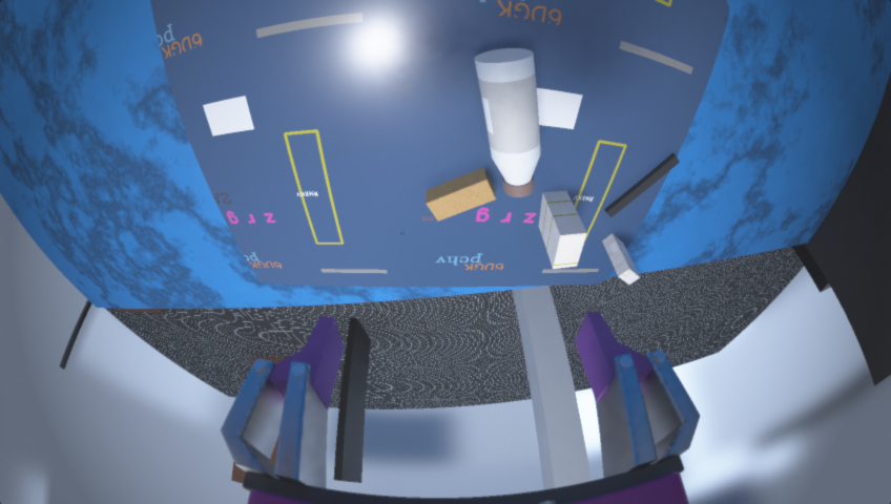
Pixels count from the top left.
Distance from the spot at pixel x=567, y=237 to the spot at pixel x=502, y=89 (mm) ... 151
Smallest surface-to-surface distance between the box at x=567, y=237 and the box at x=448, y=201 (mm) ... 56
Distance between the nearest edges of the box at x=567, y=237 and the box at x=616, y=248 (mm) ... 78
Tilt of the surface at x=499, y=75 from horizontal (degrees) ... 22
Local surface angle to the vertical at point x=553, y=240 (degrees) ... 1
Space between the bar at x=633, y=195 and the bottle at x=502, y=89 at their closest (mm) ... 118
